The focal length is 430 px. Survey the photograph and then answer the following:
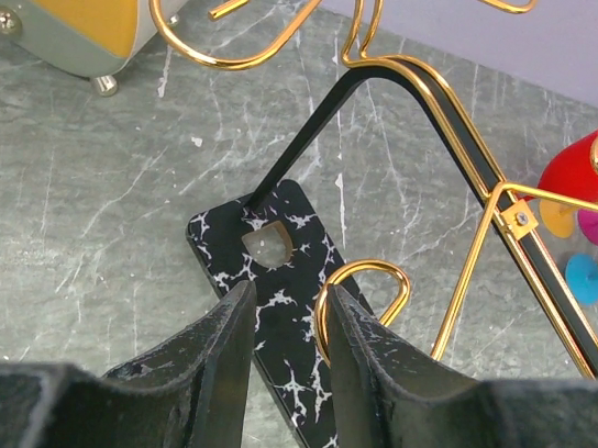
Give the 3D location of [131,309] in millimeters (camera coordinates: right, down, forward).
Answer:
(-155, 79, 392)

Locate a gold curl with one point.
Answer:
(367, 271)

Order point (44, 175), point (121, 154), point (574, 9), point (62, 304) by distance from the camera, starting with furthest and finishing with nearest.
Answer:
point (574, 9) → point (121, 154) → point (44, 175) → point (62, 304)

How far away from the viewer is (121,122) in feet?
1.489

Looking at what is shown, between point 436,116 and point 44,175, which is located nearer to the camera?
point 436,116

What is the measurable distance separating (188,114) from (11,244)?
22.3 centimetres

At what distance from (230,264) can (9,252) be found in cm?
19.4

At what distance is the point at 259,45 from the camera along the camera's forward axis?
1.858ft

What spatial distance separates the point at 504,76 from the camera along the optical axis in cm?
76.1

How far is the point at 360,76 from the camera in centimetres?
26.0

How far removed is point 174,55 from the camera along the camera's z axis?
0.510m

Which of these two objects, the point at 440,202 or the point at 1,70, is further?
the point at 440,202

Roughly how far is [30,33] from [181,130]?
6.33 inches

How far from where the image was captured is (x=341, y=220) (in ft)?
1.701

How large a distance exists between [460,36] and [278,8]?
29.9cm

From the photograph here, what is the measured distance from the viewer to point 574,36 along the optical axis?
690 mm

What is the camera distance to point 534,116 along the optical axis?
75.6 cm

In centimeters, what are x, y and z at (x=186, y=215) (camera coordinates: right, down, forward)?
(-11.7, -0.8, 44.5)
